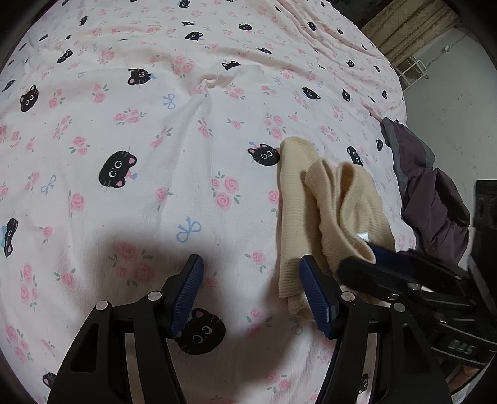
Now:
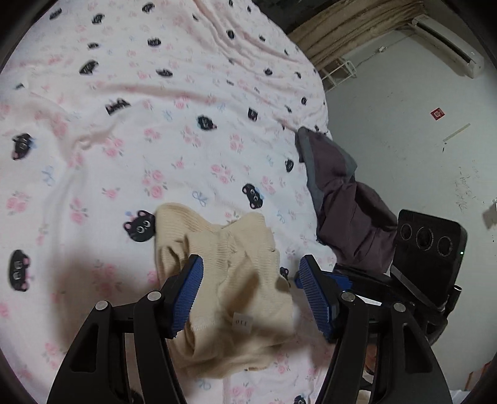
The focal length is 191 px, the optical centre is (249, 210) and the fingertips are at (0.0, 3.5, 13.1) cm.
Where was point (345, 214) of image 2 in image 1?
[427, 198]
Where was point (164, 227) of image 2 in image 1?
[290, 156]
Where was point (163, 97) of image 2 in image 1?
[270, 66]
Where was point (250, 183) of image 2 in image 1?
[352, 147]
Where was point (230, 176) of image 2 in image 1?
[336, 137]
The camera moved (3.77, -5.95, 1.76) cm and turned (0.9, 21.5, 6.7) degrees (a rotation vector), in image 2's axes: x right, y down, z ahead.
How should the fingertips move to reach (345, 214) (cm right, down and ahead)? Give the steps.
In image 1: (427, 198)
Lens distortion: too large to triangulate
Depth ≈ 32.5 cm
Right of the camera ≈ 18.1 cm
Down from the camera ≈ 0.8 cm
Offset = (right, down, depth) - fingertips = (18.1, 0.8, 32.5) - (0.0, 3.5, 13.1) = (18.1, -2.7, 19.4) cm
Between the fingers? no
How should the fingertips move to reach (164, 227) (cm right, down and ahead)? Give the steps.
In image 1: (290, 156)
Lens distortion: small
With the camera's turn undone = (290, 156) rotated by (-0.9, -21.5, -6.7) degrees = (211, 159)
Disparity in y = 159 - 227 = -68 px
Pixels from centre = 159 - 210 = -51 px
Depth = (focal length × move down - pixels from centre × move ahead) / disparity = (191 × (-5.95) - (-51) × 1.76) / (-68) = (-1136.45 - (-89.76)) / (-68) = -1046.69 / (-68) = 15.4 cm
Right of the camera ≈ -7.3 cm
Down from the camera ≈ 1.5 cm
Offset = (right, down, depth) - fingertips = (-7.3, 1.5, 15.4) - (0.0, 3.5, 13.1) = (-7.3, -2.0, 2.3) cm
Between the fingers? no
